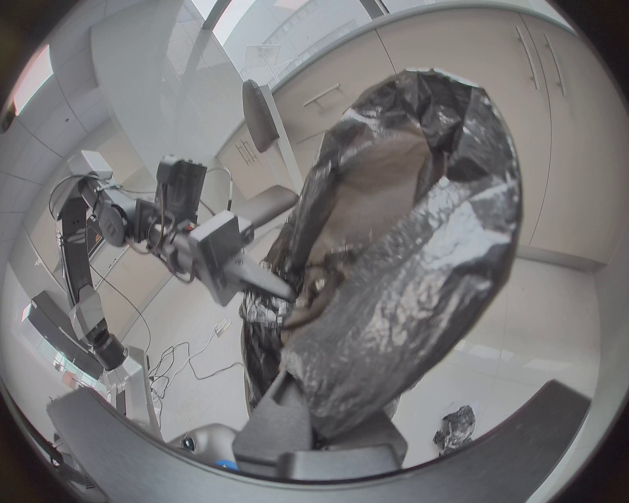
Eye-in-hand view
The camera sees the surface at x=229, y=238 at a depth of 14.5 cm.
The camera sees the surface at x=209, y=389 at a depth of 56.9 cm.
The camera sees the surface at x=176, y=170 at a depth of 13.4 cm.
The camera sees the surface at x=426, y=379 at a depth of 34.1 cm.
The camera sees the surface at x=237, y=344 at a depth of 71.5 cm.
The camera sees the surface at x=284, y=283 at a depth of 15.3 cm.
